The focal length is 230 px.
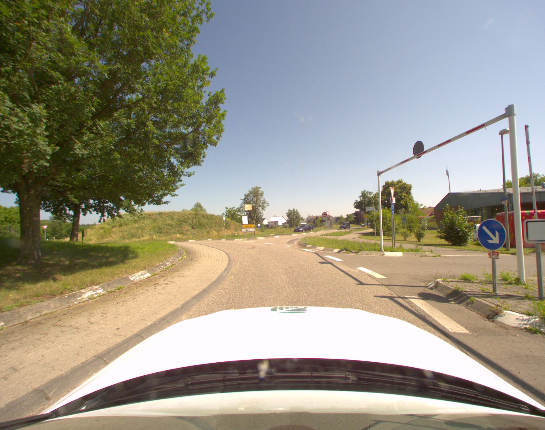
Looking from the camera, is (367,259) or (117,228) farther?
(117,228)

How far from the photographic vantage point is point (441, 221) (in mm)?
14493

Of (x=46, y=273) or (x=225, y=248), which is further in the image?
(x=225, y=248)

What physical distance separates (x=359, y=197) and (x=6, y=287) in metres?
53.0

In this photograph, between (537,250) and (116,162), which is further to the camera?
(537,250)

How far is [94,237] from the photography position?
3605 cm

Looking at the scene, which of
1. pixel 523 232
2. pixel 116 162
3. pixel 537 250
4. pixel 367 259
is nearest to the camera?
pixel 523 232

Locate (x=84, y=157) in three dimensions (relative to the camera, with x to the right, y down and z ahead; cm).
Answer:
(-336, -101, 431)

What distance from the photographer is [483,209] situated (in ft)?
95.9

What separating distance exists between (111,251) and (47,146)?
818 cm

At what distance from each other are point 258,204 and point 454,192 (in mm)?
40070

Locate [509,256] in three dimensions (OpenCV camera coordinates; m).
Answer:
(9.90, 1.72, 8.79)

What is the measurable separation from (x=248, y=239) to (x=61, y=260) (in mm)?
15435

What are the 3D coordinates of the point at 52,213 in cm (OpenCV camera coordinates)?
(-1421, -9, 1562)

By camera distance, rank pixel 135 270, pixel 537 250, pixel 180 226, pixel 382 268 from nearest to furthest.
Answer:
pixel 135 270 < pixel 382 268 < pixel 537 250 < pixel 180 226

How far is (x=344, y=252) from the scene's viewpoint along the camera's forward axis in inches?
446

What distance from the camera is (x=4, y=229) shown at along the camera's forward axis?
6639 centimetres

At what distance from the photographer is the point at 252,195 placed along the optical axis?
25.5 meters

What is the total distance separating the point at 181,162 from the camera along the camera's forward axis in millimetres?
6763

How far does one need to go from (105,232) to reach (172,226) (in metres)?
9.26

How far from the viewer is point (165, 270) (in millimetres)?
7260

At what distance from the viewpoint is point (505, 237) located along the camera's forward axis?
375 cm

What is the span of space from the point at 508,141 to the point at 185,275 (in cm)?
845
